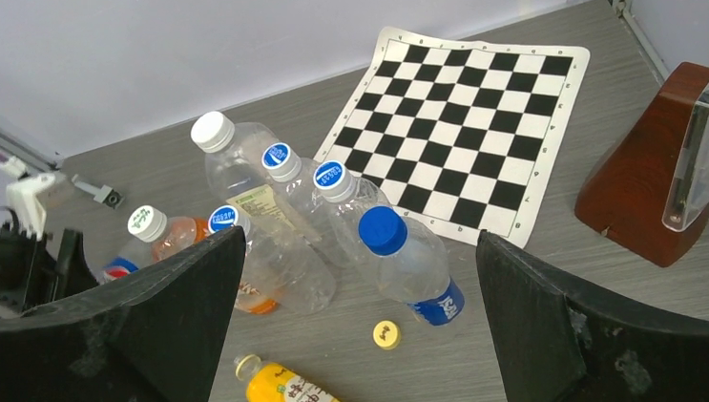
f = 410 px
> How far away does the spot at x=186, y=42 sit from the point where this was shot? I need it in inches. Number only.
27.6
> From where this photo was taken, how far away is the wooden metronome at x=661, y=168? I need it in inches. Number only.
12.9
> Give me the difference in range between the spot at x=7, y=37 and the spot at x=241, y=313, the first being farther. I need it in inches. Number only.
5.2
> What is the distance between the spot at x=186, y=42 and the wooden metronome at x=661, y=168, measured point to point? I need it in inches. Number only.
27.5
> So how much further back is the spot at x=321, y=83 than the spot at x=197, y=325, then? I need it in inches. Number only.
24.4
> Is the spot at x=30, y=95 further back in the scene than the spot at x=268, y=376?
Yes.
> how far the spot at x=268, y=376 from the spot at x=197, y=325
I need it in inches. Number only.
14.7
